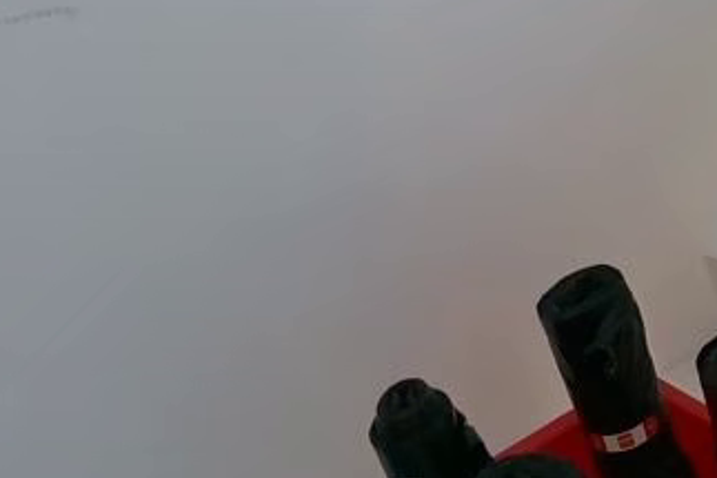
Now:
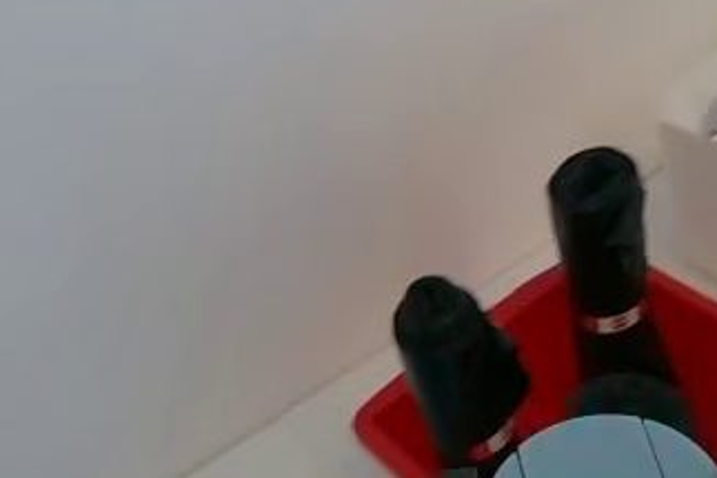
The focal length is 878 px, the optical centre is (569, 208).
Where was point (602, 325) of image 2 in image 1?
[609, 444]
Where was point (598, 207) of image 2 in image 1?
[576, 314]
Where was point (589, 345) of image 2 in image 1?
[605, 469]
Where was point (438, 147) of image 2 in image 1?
[495, 292]
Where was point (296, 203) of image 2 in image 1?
[355, 340]
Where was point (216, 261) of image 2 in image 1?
[280, 392]
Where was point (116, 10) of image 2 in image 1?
[191, 168]
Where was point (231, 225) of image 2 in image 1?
[294, 359]
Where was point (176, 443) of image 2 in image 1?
out of view
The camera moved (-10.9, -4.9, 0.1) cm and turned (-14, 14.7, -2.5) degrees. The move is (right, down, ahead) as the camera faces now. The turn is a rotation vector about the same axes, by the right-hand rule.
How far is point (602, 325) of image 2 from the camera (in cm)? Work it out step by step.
Match in image 1: (609, 444)
Lens distortion: small
Corrected for the turn = (609, 444) rotated by (14, -14.7, 2.5) degrees = (377, 222)
Disparity in x = 377 - 602 = -225 px
Pixels from centre = 377 - 569 = -192 px
Depth = (focal length * move right - pixels from centre * move ahead) / disparity = (878 * (-10.9) - (-192) * 0.1) / (-225) = (-9570.2 - (-19.2)) / (-225) = -9551 / (-225) = 42.4 cm
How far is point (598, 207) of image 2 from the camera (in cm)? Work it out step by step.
Match in image 1: (576, 314)
Lens distortion: small
Corrected for the turn = (576, 314) rotated by (14, -14.7, 2.5) degrees = (345, 92)
Disparity in x = 345 - 598 = -253 px
Pixels from centre = 345 - 569 = -224 px
Depth = (focal length * move right - pixels from centre * move ahead) / disparity = (878 * (-10.9) - (-224) * 0.1) / (-253) = (-9570.2 - (-22.4)) / (-253) = -9547.8 / (-253) = 37.7 cm
